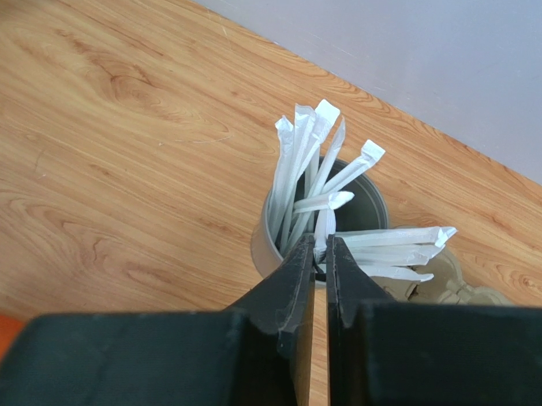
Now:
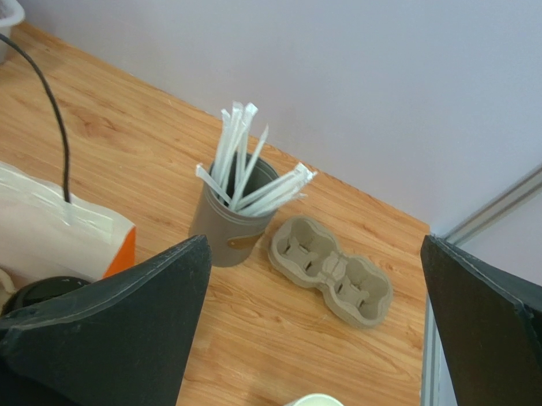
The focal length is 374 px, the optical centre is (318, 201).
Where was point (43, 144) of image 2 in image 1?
[59, 116]
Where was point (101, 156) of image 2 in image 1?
[133, 129]
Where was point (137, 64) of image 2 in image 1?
out of view
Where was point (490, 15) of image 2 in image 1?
out of view
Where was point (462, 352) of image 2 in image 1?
on the gripper
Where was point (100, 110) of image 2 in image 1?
[129, 53]
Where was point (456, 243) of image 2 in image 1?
out of view
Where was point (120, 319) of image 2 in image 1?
on the gripper
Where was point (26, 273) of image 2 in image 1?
hidden
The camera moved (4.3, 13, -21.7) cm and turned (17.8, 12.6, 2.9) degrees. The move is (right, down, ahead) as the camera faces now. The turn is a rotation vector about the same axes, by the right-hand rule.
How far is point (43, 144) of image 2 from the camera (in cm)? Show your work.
Same point in image 1: (59, 116)
Lens distortion: small
With the camera's turn undone = (59, 116) rotated by (-17.8, -12.6, -2.9) degrees = (-82, 247)
Shift in x = -82 - 43 = -125 px
Pixels from centre = -82 - 318 = -400 px
Depth = (focal length * move right - pixels from centre * move ahead) / shift = (374 * 4.3 - (-400) * (-21.7)) / (-125) = (1608.2 - 8680) / (-125) = -7071.8 / (-125) = 56.6 cm
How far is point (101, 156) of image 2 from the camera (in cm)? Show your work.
Same point in image 1: (133, 129)
Lens distortion: small
With the camera's turn undone = (133, 129) rotated by (-17.8, -12.6, -2.9) degrees = (17, 258)
Shift in y = 258 - 156 = 102 px
Pixels from centre = 258 - 201 = 57 px
Depth = (focal length * move down - pixels from centre * move ahead) / shift = (374 * 13 - 57 * (-21.7)) / 102 = (4862 - (-1236.9)) / 102 = 6098.9 / 102 = 59.8 cm
